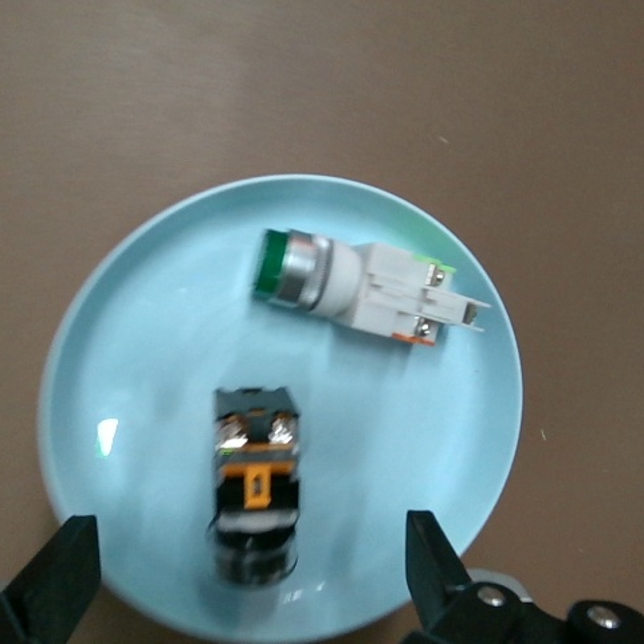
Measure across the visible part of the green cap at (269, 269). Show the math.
Actual span ≈ 2.3 cm
Opposite edges: (264, 297), (276, 231)
Apparent span = √((276 − 264)² + (297 − 231)²) = 67 px
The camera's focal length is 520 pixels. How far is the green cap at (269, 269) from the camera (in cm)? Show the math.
Depth = focal length × actual span / apparent span = 520 × 2.3 / 67 = 17.9 cm
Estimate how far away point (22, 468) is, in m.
0.200
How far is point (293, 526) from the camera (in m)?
0.185
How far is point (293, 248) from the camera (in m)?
0.177
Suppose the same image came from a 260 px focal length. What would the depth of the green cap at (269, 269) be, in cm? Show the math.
Depth = focal length × actual span / apparent span = 260 × 2.3 / 67 = 8.9 cm
